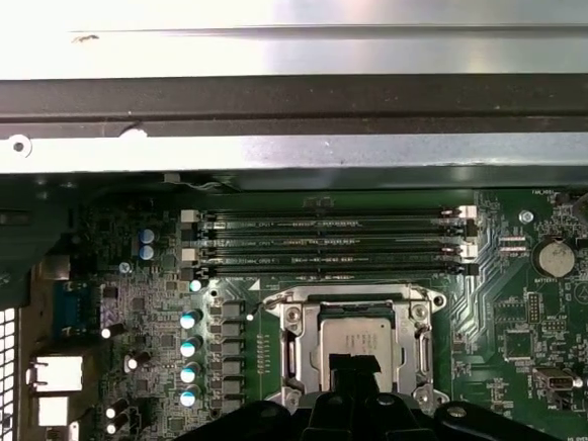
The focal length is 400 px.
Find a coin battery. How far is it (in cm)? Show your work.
Position in the image: (552, 256)
Edges: (533, 258), (575, 258)
Size in the image = 575 − 533 = 42 px
Real size ≈ 2.3 cm
Depth = focal length × real size / size in the image = 400 × 2.3 / 42 = 21.9 cm
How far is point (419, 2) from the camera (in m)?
0.262
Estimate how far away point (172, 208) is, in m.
0.227
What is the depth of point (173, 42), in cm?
26.2
